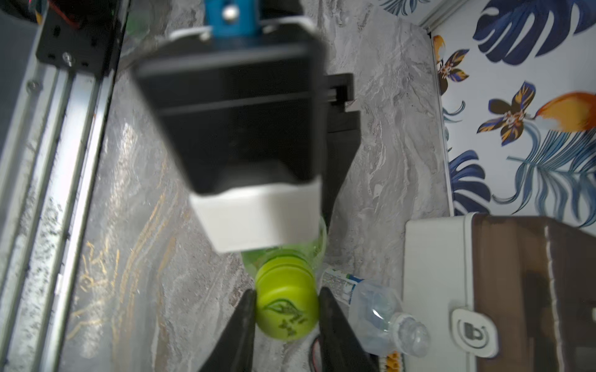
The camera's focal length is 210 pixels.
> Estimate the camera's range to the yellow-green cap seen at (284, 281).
8.5 centimetres
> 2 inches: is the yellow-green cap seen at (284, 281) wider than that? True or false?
false
